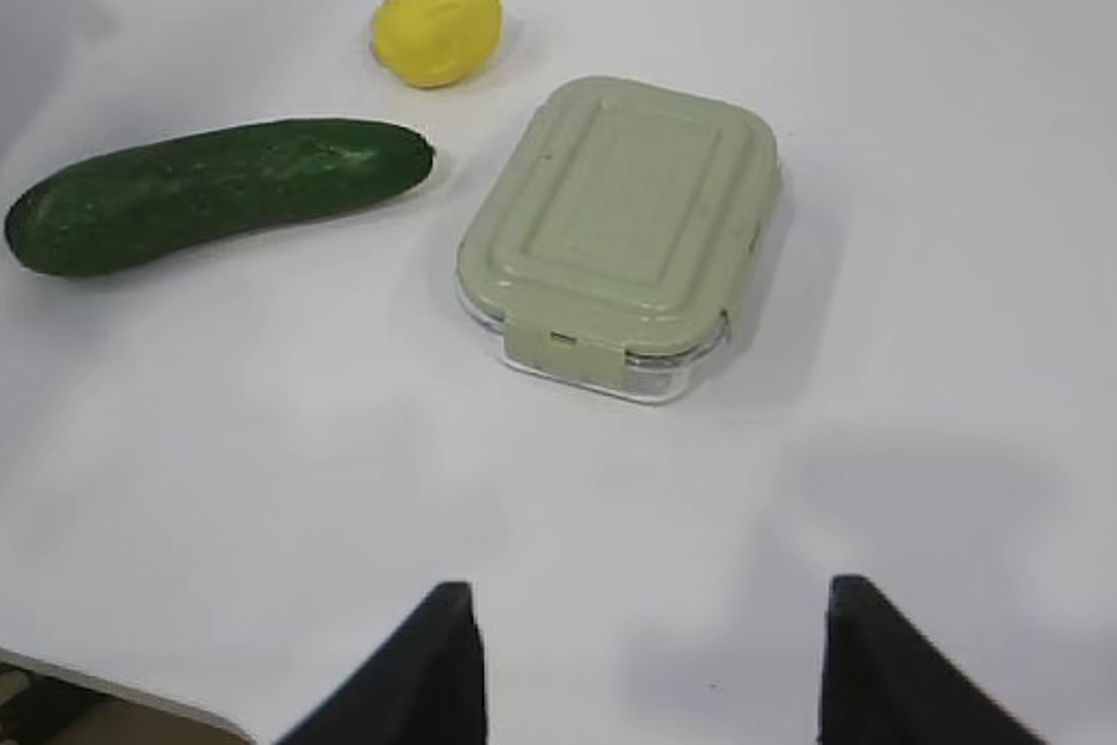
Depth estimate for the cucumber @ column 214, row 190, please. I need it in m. 0.429 meters
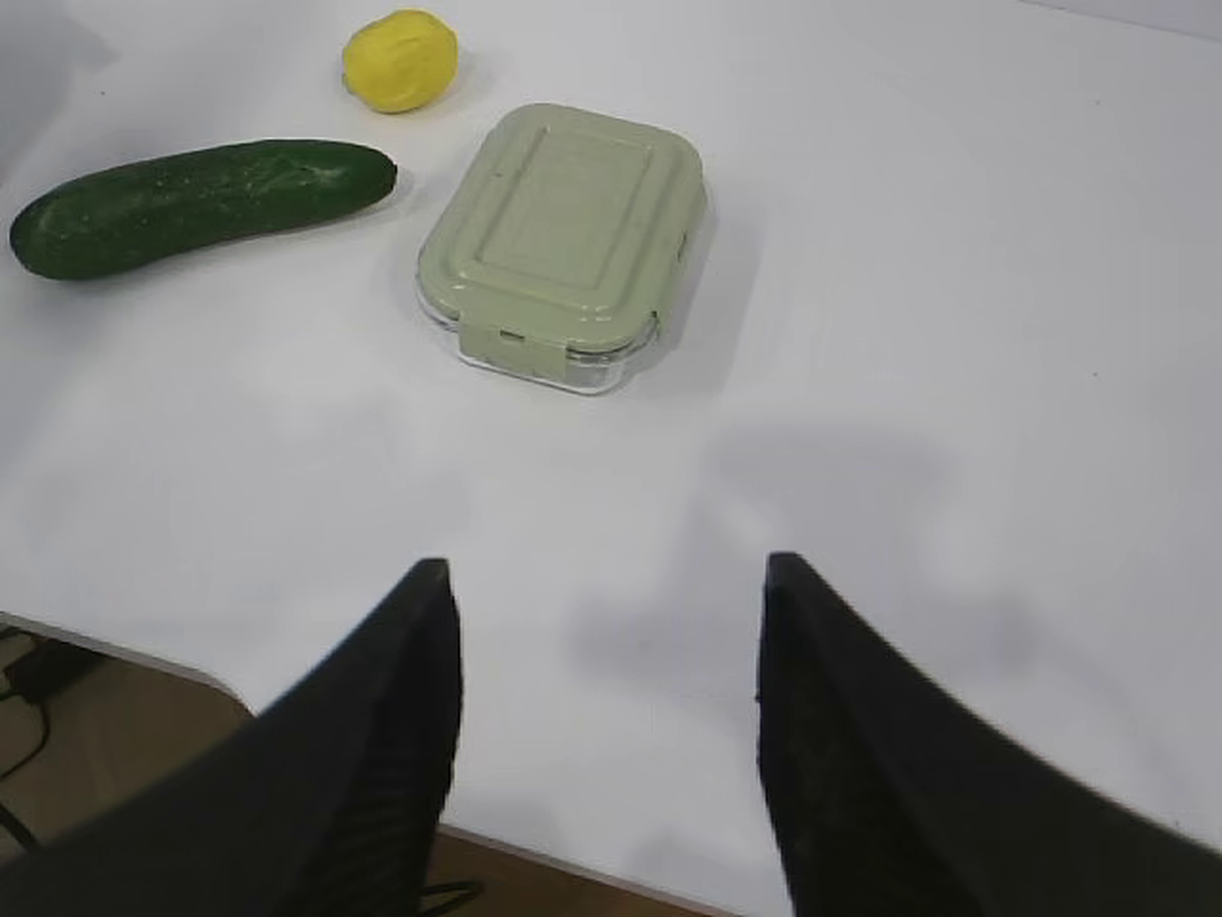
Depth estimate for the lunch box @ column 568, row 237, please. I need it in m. 0.390 meters
